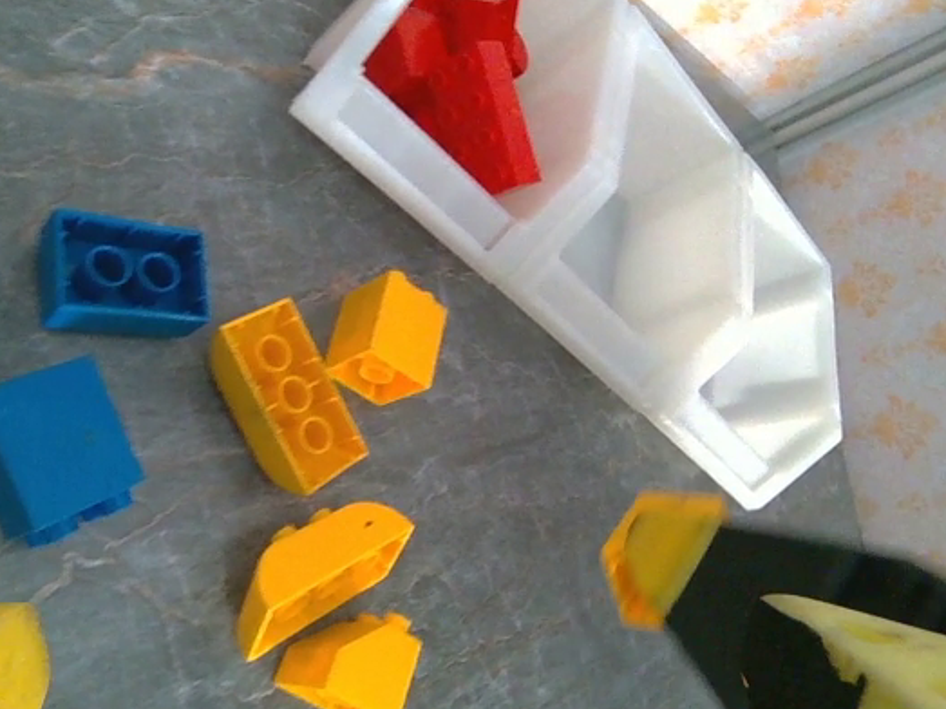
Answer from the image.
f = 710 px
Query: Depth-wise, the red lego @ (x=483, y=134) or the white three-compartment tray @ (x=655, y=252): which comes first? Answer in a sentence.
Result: Of the red lego @ (x=483, y=134) and the white three-compartment tray @ (x=655, y=252), the lower depth value goes to the red lego.
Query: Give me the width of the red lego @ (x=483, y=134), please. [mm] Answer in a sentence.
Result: The red lego @ (x=483, y=134) is approximately 38 mm in width.
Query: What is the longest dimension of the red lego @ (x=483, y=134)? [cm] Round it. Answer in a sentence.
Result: Tip to tip, the red lego @ (x=483, y=134) measures about 6 cm.
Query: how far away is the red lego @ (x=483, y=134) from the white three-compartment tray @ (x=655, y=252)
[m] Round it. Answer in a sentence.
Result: The real-world distance between the white three-compartment tray @ (x=655, y=252) and the red lego @ (x=483, y=134) is approximately 0.18 m.
